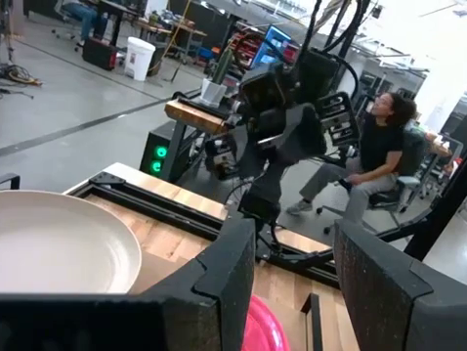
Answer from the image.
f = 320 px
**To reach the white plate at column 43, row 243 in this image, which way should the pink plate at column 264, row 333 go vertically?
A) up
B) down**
A

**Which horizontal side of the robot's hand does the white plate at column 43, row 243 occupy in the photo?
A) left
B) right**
A

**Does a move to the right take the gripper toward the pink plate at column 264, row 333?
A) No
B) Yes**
A

